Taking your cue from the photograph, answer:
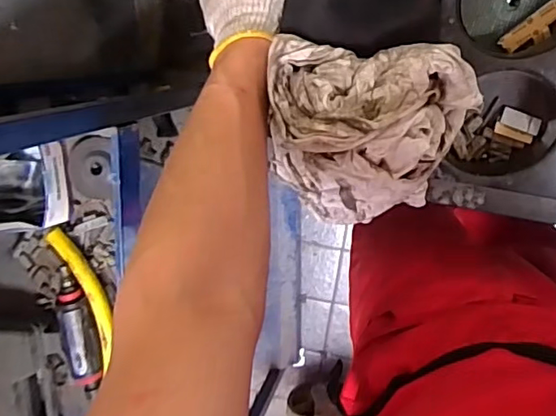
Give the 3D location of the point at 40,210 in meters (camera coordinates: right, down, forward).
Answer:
(-0.286, -0.007, 0.775)

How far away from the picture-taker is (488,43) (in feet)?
1.552

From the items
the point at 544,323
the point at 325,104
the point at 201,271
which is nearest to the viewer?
the point at 201,271

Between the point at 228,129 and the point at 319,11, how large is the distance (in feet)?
0.413

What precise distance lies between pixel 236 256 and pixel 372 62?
17.5cm

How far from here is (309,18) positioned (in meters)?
0.444

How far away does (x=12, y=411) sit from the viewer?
2.862 feet

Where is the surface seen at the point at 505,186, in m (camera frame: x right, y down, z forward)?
(0.222, -0.020, 0.502)

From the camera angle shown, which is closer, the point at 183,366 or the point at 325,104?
the point at 183,366

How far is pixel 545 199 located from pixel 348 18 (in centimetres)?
26.5

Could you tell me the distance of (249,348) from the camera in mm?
355

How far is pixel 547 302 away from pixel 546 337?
0.083 meters

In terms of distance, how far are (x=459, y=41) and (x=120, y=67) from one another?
103.9 centimetres

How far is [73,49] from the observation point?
1169 mm

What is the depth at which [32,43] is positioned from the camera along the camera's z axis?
1.068m

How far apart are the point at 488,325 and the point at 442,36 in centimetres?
27.1

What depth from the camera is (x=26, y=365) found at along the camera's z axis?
0.855 m

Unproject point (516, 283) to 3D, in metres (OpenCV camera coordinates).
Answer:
(0.264, 0.083, 0.582)

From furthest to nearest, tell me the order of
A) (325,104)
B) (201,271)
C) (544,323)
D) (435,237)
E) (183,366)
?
1. (435,237)
2. (544,323)
3. (325,104)
4. (201,271)
5. (183,366)

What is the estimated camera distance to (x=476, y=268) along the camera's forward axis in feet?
2.022

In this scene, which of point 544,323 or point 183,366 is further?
point 544,323

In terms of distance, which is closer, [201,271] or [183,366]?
[183,366]

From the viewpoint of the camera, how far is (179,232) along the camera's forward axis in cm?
37.0
